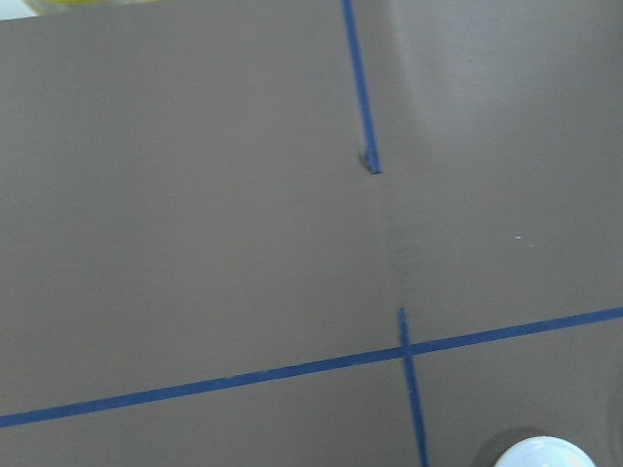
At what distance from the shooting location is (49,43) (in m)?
0.502

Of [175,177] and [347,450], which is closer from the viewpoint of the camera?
[347,450]

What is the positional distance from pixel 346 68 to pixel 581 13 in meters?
0.269

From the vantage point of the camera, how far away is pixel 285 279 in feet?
1.522

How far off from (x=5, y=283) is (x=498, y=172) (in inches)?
19.52

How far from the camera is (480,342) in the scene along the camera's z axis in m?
0.458

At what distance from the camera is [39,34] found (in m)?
0.504

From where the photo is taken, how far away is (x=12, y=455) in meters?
0.429

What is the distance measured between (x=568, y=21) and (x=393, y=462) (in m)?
0.495

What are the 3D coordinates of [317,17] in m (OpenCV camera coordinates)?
(0.006, -0.232, 0.518)

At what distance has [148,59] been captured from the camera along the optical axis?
502 mm

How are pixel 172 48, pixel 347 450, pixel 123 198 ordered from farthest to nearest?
pixel 172 48 > pixel 123 198 > pixel 347 450

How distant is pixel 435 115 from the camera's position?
501mm

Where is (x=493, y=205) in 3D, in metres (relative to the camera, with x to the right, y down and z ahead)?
(0.183, -0.029, 0.485)

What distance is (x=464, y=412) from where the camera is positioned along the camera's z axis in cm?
44.5

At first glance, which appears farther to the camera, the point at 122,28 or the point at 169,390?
the point at 122,28

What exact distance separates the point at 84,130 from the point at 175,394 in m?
0.276

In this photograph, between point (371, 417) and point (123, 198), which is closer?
point (371, 417)

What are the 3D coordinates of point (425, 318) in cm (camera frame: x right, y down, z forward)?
(11.0, 8.2, 46.1)

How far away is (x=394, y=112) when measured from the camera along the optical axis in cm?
50.0

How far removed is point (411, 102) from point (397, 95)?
0.016 metres

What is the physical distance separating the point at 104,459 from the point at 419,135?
43.2cm

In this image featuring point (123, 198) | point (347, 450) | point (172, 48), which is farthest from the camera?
point (172, 48)
